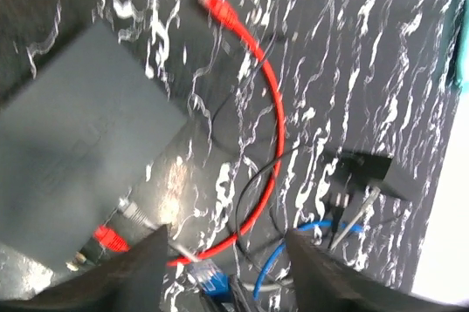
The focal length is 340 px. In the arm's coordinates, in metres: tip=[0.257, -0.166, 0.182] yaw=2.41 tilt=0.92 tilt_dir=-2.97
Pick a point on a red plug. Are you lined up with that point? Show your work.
Red plug: pixel (107, 237)
Where the gripper would land if lowered straight down: (111, 187)
Offset right in the image ≈ -0.002 m
Offset up in the image ≈ -0.042 m
Image right, in the arm's axes = (cos(yaw), sin(yaw)) = (cos(2.41), sin(2.41)) = (-0.744, 0.668)
Image up, in the arm's axes = (-sin(yaw), cos(yaw)) = (-0.668, -0.744)
Move = offset right * image right + offset up * image up = -0.002 * (-0.744, 0.668) + (-0.042) * (-0.668, -0.744) = (0.030, 0.030) m
Target = tip + move = (0.257, -0.166) + (0.030, 0.030) = (0.287, -0.136) m
Distance to move = sqrt(0.030^2 + 0.030^2) = 0.042 m
Lined up (within 0.02 m)? 0.042 >= 0.02, so no
